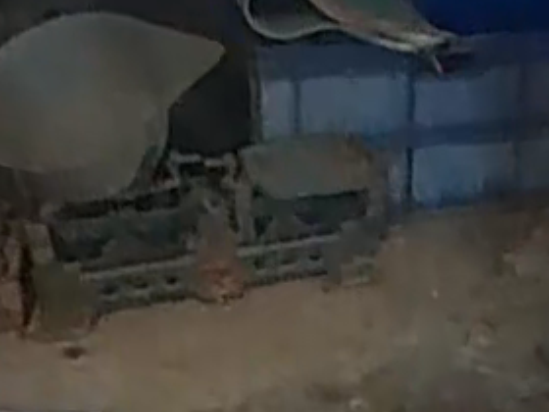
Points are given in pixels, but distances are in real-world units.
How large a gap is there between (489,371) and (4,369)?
0.550 metres

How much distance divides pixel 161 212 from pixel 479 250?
1.511ft

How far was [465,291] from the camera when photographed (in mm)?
1639

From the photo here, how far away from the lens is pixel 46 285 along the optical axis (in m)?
1.514

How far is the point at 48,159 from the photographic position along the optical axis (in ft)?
4.864

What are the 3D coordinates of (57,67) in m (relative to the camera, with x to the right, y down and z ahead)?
(-0.242, -0.157, 1.448)

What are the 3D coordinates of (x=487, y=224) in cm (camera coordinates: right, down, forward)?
(30.5, 2.6, 170.2)

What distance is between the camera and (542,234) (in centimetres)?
167.9

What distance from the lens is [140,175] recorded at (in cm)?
149.3

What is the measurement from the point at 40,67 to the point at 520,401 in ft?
2.171

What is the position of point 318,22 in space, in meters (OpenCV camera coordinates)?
(0.061, -0.244, 1.628)

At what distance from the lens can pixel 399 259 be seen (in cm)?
163.0

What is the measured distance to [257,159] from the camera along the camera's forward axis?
5.325ft

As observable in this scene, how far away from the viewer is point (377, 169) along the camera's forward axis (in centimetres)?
165.1

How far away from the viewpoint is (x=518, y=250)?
5.538 feet

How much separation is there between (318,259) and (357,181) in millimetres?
123

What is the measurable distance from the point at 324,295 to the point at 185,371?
0.885 feet
